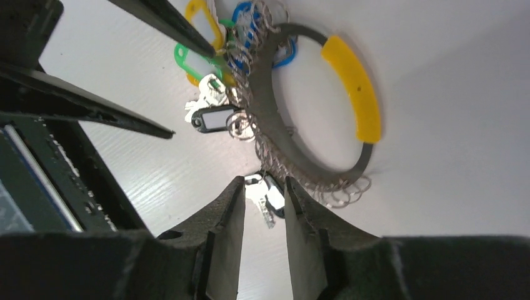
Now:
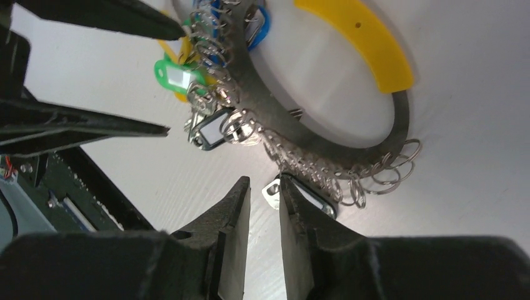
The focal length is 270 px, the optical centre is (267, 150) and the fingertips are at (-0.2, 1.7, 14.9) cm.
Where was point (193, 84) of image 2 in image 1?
[211, 76]
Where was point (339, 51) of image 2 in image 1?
[338, 99]
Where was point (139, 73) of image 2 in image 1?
[156, 41]
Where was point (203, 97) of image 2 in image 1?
[216, 89]
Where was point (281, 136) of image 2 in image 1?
[274, 144]
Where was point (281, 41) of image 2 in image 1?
[298, 73]
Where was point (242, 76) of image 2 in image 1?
[259, 88]
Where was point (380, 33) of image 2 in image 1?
[371, 101]
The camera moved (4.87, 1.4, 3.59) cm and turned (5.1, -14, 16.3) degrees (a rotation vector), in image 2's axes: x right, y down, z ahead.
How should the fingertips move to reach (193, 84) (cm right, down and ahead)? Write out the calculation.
Same point in image 1: (211, 76)
Lens distortion: small
With the camera's turn undone = (211, 76) rotated by (-5.1, 14, -16.3) degrees = (263, 111)
Shift in x = 263 - 193 = 70 px
Pixels from centre = 263 - 267 = -4 px
Depth = (focal length * move right - pixels from centre * move ahead) / shift = (270 * 4.87 - (-4) * 3.59) / 70 = (1314.9 - (-14.36)) / 70 = 1329.26 / 70 = 19.0 cm
Right of the camera = (x - centre x) * depth / focal length = (193 - 267) * 19.0 / 270 = -5.2 cm
Down from the camera = (y - centre y) * depth / focal length = (84 - 150) * 19.0 / 270 = -4.6 cm
Offset = (right, down, depth) - fingertips = (-5.2, -4.6, 19.0) - (-0.2, 1.7, 14.9) = (-5.0, -6.3, 4.1) cm
Would closing now pinch that exact spot? no
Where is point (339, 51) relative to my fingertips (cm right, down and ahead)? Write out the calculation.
Same point in image 1: (338, 99)
Lens distortion: small
With the camera's turn undone = (338, 99) rotated by (-5.1, 14, -16.3) degrees = (396, 91)
Shift in x = 396 - 339 = 57 px
Pixels from centre = 396 - 267 = 129 px
Depth = (focal length * move right - pixels from centre * move ahead) / shift = (270 * 4.87 - 129 * 3.59) / 57 = (1314.9 - 463.11) / 57 = 851.79 / 57 = 14.9 cm
Right of the camera = (x - centre x) * depth / focal length = (339 - 267) * 14.9 / 270 = 4.0 cm
Down from the camera = (y - centre y) * depth / focal length = (51 - 150) * 14.9 / 270 = -5.5 cm
Offset = (right, down, depth) - fingertips = (4.0, -5.5, 14.9) - (-0.2, 1.7, 14.9) = (4.2, -7.2, 0.0) cm
Would closing now pinch that exact spot? no
